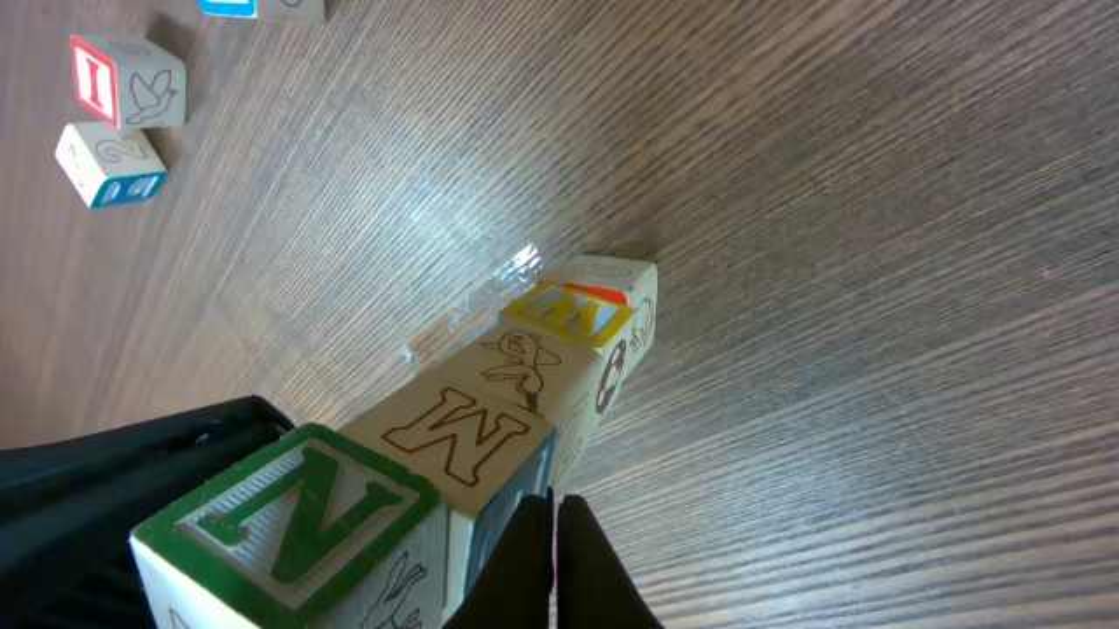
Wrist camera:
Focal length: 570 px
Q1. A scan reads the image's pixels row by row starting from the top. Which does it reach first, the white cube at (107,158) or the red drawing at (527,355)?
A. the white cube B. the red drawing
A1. A.

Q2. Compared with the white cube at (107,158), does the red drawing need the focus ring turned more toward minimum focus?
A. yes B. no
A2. A.

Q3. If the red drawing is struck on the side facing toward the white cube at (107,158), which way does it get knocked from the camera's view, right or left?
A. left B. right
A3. B.

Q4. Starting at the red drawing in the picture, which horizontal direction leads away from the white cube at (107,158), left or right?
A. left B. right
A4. B.

